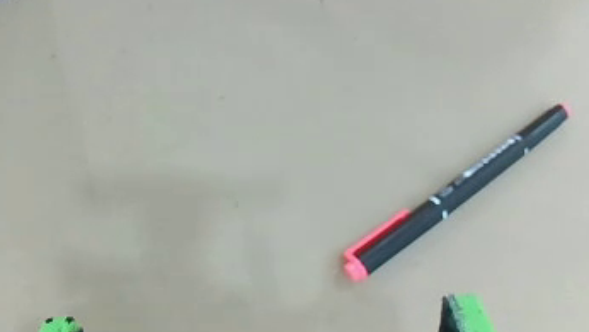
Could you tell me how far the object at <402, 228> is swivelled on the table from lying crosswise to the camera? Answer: 34 deg
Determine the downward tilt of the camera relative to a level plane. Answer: 77 deg
